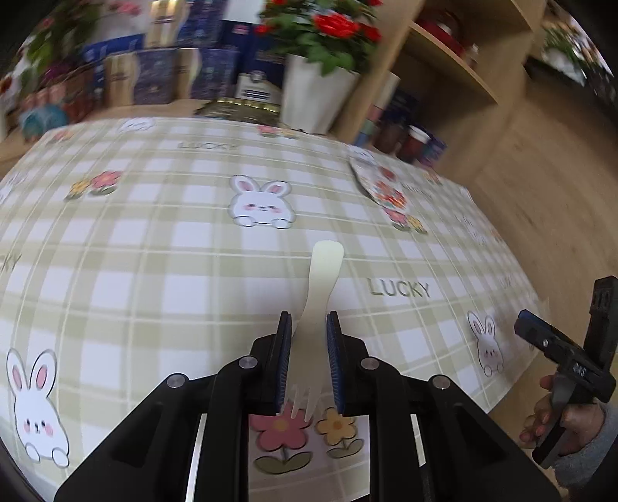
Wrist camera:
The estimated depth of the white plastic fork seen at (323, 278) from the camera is 6.0 inches.
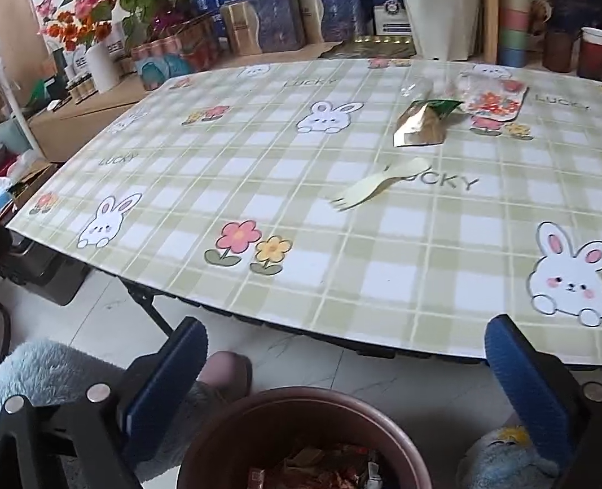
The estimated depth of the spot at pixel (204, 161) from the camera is 16.4 inches.
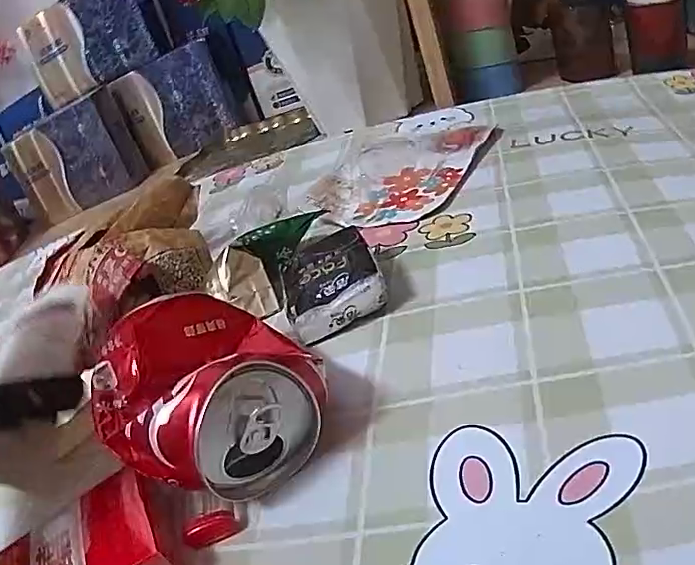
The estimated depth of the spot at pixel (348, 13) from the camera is 23.3 inches.
